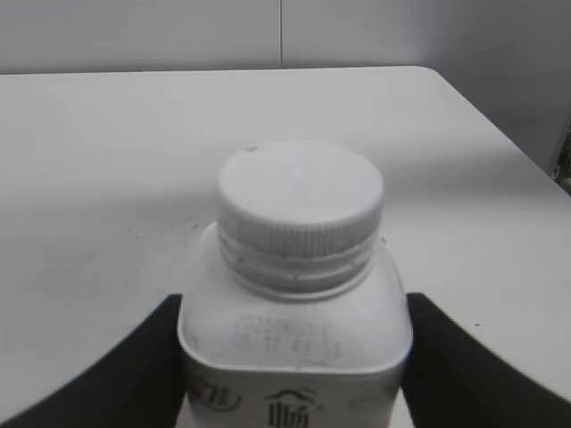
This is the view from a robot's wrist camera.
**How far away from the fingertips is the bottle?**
25 millimetres

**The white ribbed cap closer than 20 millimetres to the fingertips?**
no

